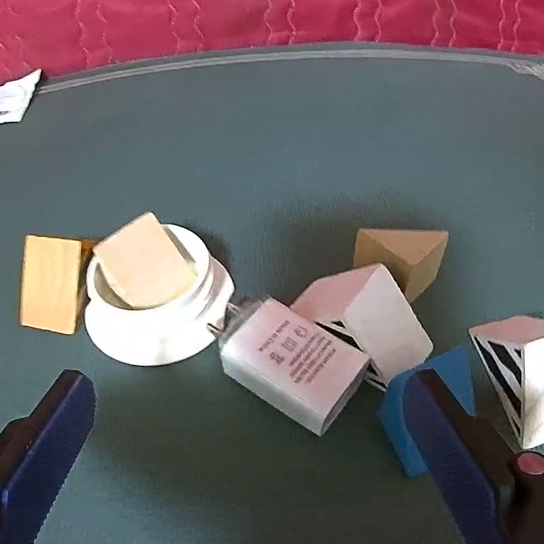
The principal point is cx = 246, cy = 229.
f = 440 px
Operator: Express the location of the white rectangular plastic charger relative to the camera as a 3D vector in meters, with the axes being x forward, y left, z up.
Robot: [0.137, -0.014, -0.037]
